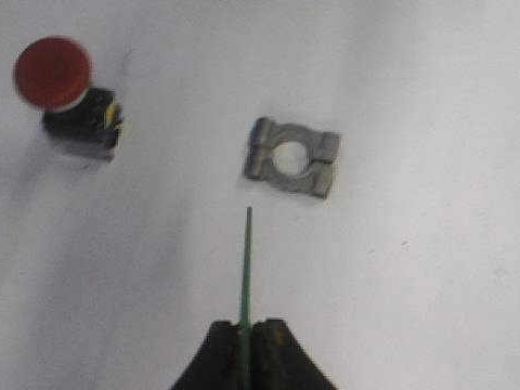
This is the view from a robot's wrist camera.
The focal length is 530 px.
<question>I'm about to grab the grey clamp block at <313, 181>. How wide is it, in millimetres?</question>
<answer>Roughly 49 millimetres.</answer>
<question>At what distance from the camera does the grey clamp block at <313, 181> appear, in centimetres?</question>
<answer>Roughly 31.2 centimetres.</answer>
